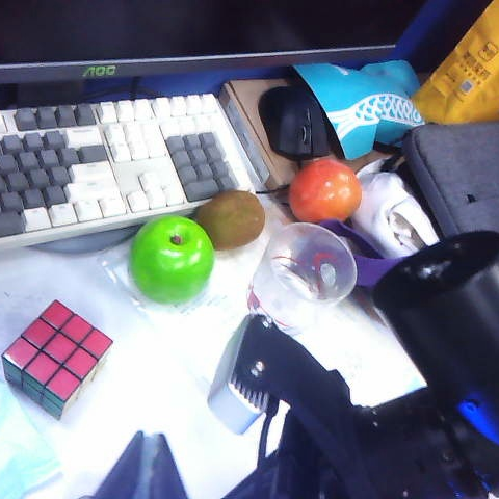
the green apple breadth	75 mm
